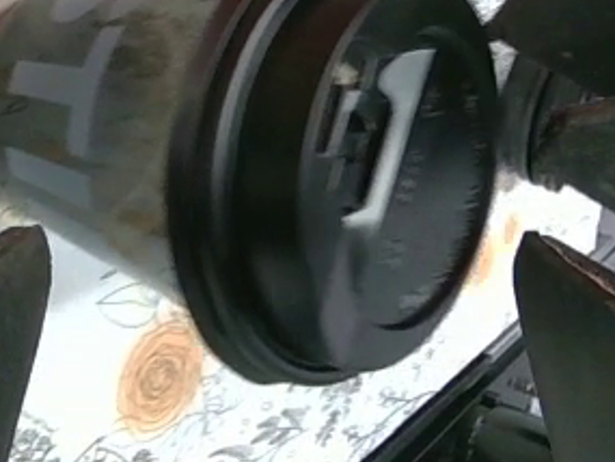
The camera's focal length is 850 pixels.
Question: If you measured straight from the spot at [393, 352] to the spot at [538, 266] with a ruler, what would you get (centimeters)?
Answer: around 4.6 cm

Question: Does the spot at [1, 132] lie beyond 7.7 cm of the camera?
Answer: yes

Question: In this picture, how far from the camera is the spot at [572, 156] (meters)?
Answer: around 0.152 m

